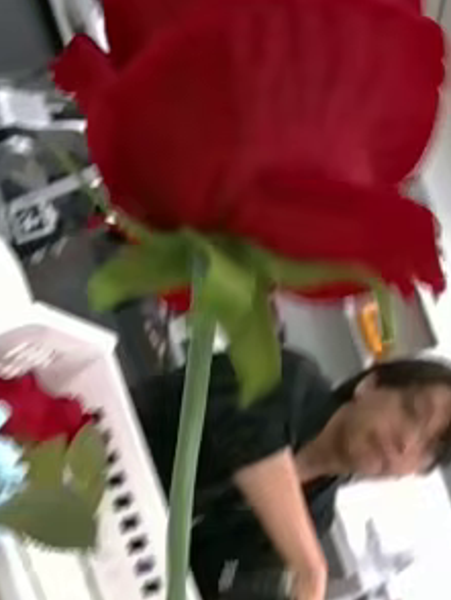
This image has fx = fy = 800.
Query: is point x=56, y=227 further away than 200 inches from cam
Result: no
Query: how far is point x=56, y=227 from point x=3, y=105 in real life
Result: Around 32 centimetres, point to point.
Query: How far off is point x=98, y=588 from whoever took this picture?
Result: About 84 centimetres from the camera.
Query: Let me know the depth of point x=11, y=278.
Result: 103 centimetres, roughly.
